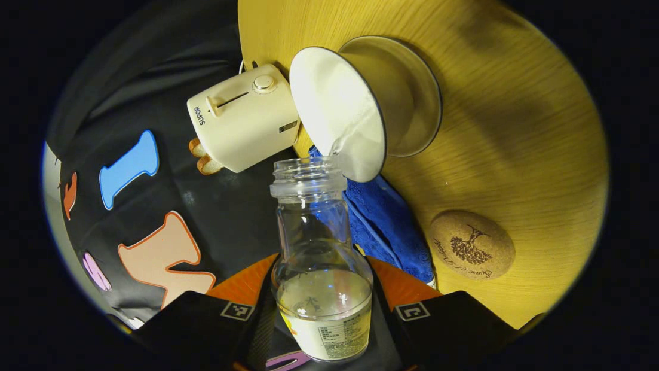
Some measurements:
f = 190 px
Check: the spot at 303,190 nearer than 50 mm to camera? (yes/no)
No.
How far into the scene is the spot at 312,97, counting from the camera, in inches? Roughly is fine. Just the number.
5
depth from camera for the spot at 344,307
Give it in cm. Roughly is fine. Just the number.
8
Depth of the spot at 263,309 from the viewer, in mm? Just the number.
67
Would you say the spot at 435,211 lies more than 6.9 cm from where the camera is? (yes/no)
Yes.
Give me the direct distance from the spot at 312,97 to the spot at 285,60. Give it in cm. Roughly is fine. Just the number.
17
